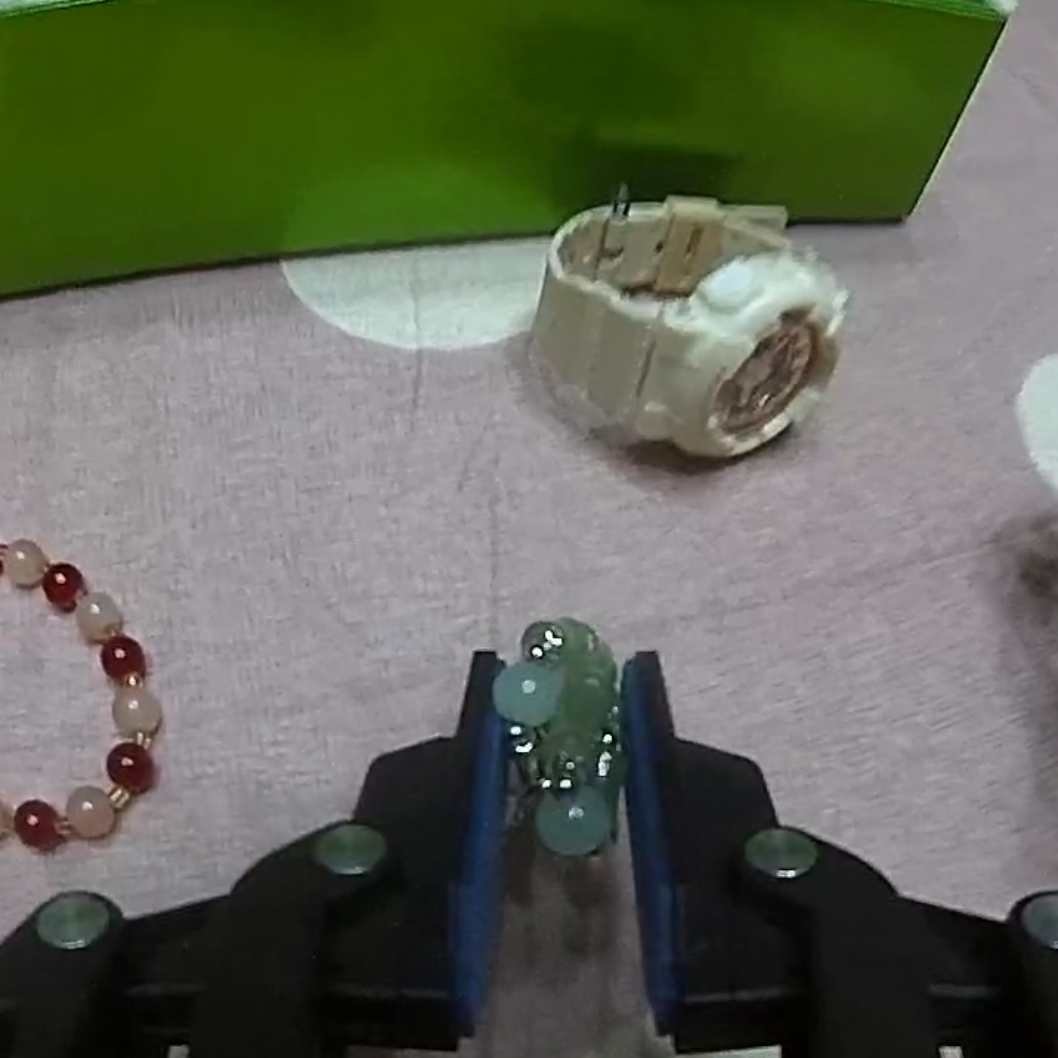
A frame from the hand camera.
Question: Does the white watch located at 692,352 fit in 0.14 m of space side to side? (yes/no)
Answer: yes

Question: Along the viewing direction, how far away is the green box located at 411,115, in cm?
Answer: I'd say 18 cm.

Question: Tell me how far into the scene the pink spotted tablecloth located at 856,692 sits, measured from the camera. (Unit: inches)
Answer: About 6 in.

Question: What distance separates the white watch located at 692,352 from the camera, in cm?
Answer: Around 16 cm.

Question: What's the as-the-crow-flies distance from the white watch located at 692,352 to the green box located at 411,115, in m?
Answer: Around 0.08 m.

